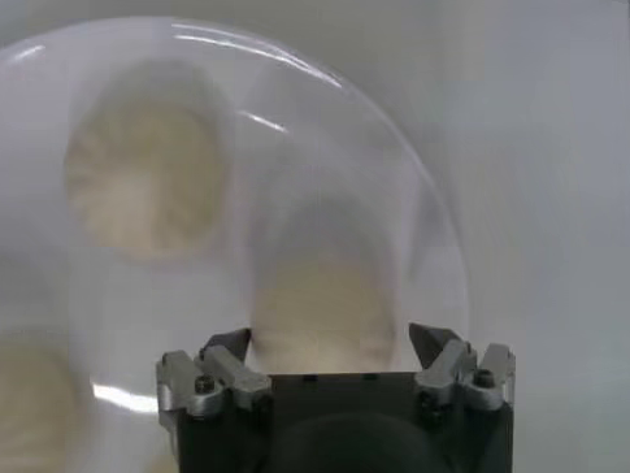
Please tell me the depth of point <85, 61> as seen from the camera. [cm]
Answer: Roughly 22.7 cm.
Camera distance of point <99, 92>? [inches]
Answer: Approximately 9.0 in.
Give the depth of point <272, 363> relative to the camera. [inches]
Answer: Estimated at 9.9 in.
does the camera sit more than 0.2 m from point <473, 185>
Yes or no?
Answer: yes
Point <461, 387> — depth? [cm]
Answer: The depth is 14.9 cm.
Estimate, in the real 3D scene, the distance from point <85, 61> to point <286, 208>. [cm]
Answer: 13.0 cm or so.
